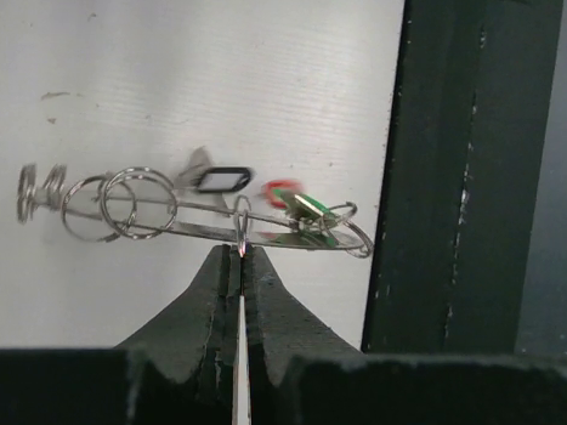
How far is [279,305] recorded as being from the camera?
0.099 metres

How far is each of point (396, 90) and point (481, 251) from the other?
144mm

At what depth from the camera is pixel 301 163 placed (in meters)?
0.377

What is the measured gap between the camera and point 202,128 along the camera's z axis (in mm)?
356

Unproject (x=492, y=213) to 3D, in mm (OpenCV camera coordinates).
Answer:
(163, 0, 425)

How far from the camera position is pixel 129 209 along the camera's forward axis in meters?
0.349

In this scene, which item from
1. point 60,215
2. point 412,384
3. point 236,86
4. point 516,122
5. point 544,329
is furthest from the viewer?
point 544,329

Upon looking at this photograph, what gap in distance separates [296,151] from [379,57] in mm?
92

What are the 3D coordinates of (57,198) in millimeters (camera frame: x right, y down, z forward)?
(-148, -9, 335)

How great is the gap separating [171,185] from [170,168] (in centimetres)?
1.2

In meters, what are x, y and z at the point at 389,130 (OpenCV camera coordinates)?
(0.078, -0.062, 0.399)

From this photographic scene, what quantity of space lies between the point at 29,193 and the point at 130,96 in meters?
0.091

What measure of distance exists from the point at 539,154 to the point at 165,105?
0.971ft

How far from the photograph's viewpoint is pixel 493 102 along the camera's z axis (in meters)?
0.414

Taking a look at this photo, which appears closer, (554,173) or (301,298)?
(301,298)

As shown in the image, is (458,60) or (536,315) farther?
(536,315)

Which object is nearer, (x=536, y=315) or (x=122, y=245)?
(x=122, y=245)

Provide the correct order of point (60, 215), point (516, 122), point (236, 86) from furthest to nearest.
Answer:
point (516, 122) → point (236, 86) → point (60, 215)

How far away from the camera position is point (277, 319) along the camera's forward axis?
0.300 ft

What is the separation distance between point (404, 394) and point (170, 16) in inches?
13.76

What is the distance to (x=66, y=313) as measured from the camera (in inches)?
13.55

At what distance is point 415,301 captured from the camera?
415mm

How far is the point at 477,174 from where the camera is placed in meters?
0.417
